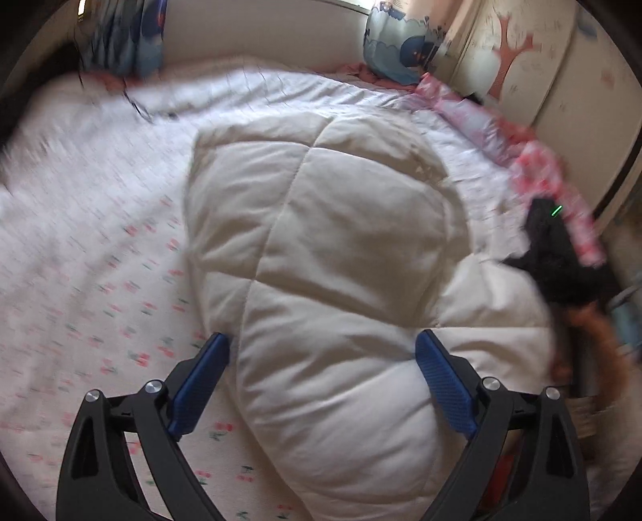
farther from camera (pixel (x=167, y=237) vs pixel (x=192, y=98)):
pixel (x=192, y=98)
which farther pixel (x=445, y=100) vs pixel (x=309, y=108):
pixel (x=445, y=100)
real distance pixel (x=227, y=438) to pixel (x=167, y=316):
5.0 in
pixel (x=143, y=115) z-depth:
16.7 in
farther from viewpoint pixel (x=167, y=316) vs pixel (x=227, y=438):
pixel (x=167, y=316)
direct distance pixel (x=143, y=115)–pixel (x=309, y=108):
18.4 in
